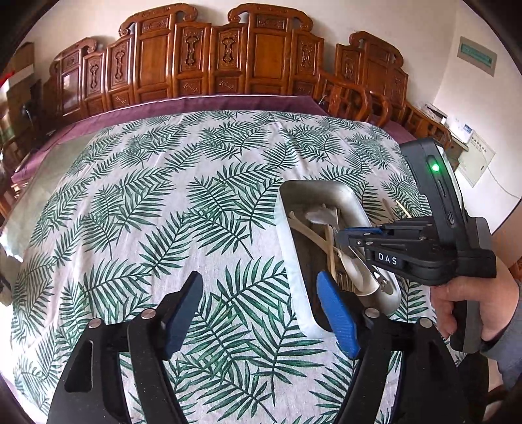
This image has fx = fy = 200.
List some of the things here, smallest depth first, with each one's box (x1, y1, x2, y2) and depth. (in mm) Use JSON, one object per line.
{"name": "rectangular metal tray", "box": [275, 180, 401, 338], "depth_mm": 266}
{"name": "purple seat cushion", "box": [11, 95, 327, 184], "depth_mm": 980}

